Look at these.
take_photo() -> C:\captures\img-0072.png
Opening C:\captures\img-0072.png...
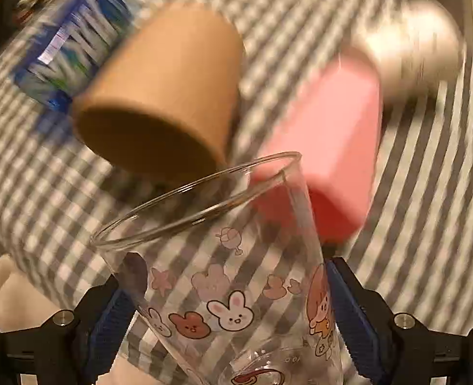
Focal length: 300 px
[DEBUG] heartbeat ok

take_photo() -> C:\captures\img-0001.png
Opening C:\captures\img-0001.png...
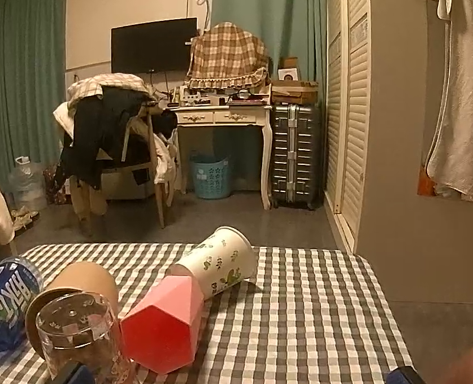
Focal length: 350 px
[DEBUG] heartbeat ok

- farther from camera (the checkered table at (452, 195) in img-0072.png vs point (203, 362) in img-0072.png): the checkered table at (452, 195) in img-0072.png
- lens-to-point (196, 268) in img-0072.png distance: 7.3 cm
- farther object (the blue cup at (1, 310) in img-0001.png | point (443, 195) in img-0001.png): point (443, 195) in img-0001.png
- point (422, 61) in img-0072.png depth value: 17.1 cm
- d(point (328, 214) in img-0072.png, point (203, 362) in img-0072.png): 9.5 cm
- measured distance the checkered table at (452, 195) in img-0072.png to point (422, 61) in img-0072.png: 10.7 cm
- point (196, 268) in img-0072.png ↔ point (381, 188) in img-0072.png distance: 16.9 cm
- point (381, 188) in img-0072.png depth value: 19.6 cm
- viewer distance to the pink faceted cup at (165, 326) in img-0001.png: 25.5 cm
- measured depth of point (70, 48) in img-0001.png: 273.7 cm
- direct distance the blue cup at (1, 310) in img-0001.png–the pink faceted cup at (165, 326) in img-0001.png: 17.8 cm
